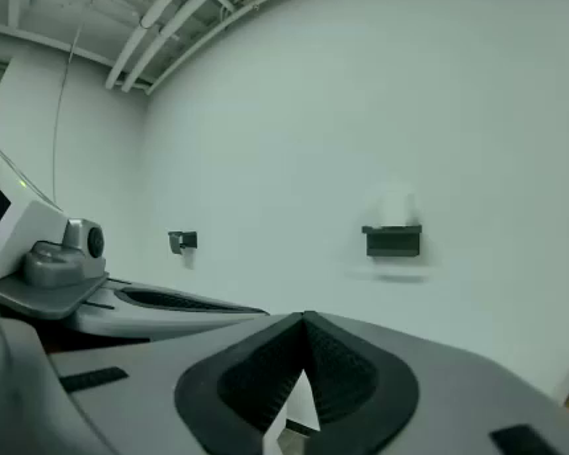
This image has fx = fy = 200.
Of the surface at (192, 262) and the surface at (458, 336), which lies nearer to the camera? The surface at (458, 336)
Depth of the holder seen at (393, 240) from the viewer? 0.58m
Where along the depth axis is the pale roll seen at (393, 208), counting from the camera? 0.50m
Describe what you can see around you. I am facing a large, plain pale wall with small dark fixtures mounted on it, one of which has a blurry white object on top. Pipes run along the ceiling at the upper left. Grey and black parts of robot hardware fill the foreground and the left side.
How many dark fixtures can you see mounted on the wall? There are two dark fixtures on the wall.
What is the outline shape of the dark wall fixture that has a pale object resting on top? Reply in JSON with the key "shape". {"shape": "rectangular"}
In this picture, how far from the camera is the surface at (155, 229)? 1.52m
